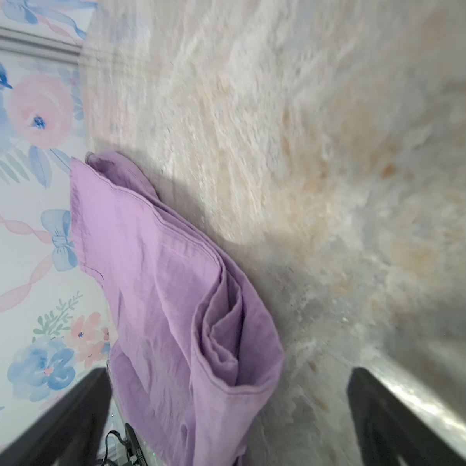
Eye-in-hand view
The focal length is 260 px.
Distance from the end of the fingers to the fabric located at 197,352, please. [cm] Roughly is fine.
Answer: 4
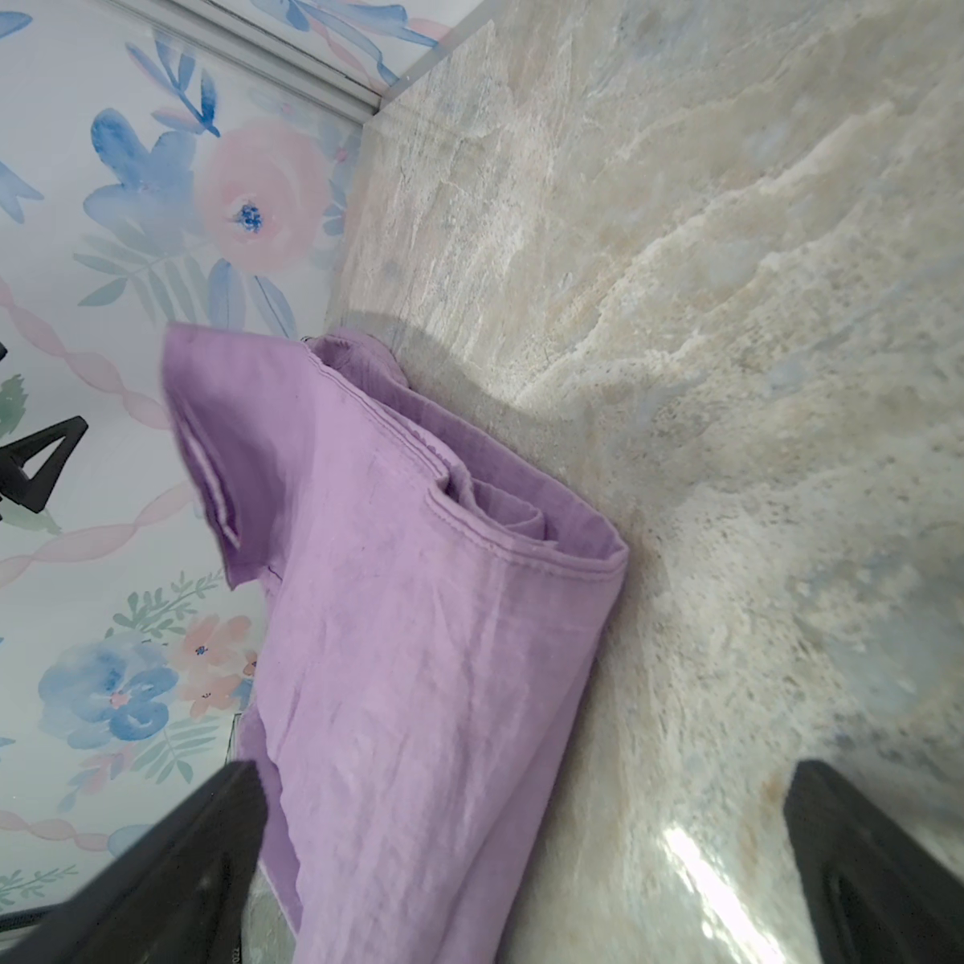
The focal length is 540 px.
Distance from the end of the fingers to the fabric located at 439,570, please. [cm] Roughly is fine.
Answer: 7
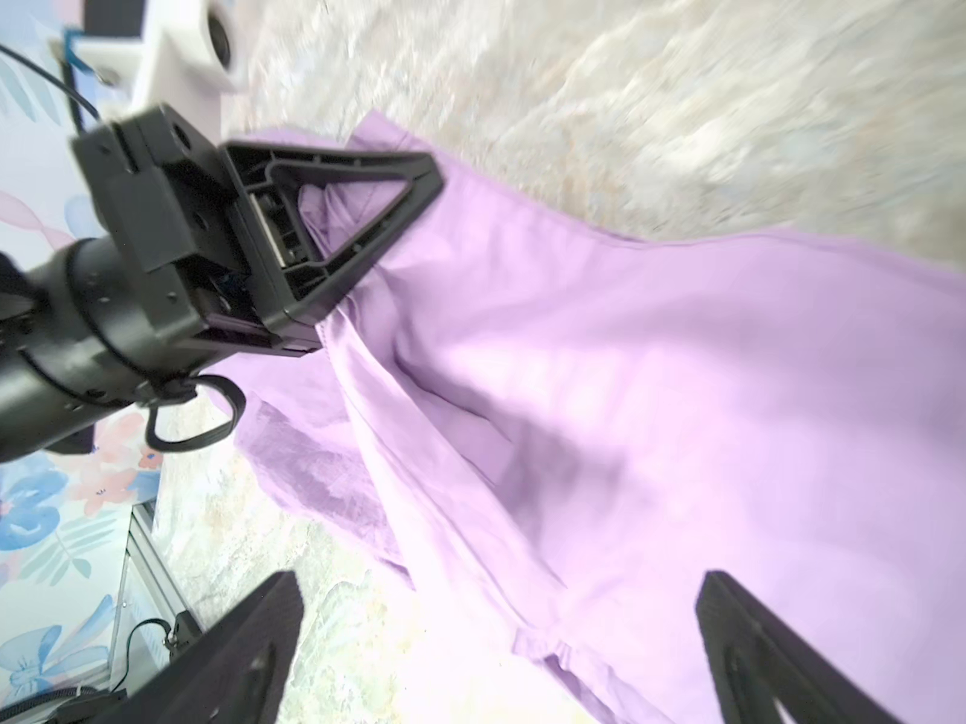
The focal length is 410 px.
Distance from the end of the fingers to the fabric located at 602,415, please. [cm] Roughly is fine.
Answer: 10
